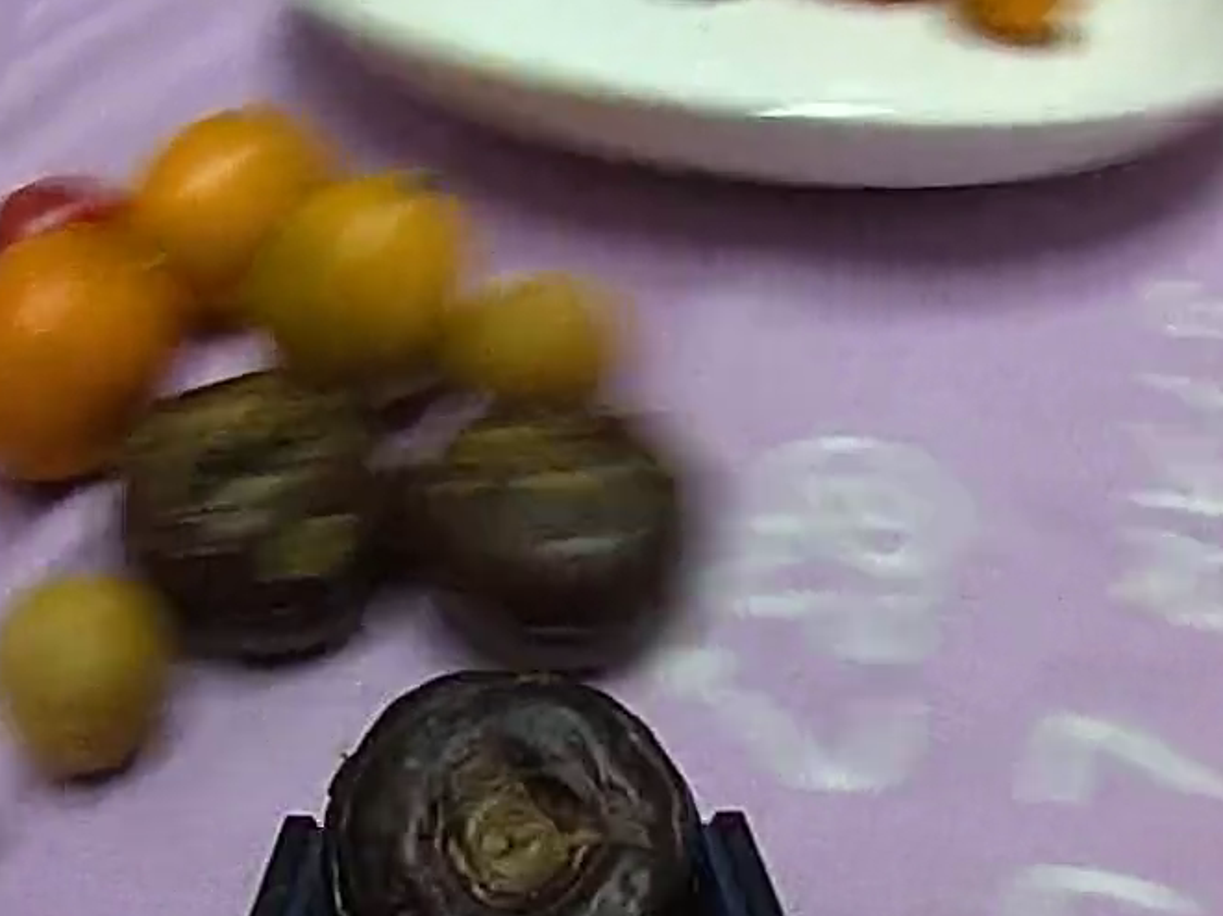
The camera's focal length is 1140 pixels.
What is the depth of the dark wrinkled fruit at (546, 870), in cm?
11.4
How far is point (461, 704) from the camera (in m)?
0.120
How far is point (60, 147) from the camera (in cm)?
23.9
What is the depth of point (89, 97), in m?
0.249
